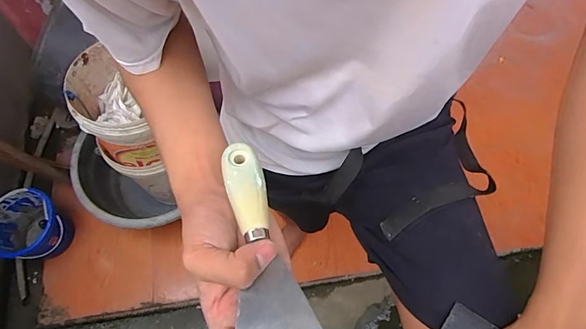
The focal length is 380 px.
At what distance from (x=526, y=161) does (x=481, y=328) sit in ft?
4.723

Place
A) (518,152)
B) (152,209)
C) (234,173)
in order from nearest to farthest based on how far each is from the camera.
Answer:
(234,173) < (152,209) < (518,152)

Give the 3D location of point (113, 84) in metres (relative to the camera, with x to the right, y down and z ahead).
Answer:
(-0.547, -0.244, 1.145)

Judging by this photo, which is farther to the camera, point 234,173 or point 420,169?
point 420,169

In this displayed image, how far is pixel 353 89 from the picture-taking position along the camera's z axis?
1.284 ft

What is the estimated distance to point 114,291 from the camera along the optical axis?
137.5 centimetres

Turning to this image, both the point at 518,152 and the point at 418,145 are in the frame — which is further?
the point at 518,152

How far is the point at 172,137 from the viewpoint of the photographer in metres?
0.336

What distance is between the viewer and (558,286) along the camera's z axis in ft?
1.046

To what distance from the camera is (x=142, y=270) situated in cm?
142.7

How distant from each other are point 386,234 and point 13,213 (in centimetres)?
148.1

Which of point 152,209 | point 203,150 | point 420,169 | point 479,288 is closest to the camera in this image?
point 203,150

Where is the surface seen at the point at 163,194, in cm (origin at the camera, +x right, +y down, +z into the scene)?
(-46.2, 10.7, 133.8)

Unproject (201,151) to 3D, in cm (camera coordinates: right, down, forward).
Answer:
(-7.8, -1.1, 32.2)

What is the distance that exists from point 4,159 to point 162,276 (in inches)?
28.91

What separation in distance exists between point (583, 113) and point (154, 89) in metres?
0.372

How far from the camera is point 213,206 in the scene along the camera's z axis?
0.276m

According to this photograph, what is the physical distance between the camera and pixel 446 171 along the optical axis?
18.54 inches

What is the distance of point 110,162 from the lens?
1152 mm

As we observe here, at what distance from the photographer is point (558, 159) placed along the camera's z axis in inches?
13.43

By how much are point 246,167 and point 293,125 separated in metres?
0.173

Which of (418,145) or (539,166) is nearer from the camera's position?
(418,145)

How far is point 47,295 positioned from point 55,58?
2.829 ft
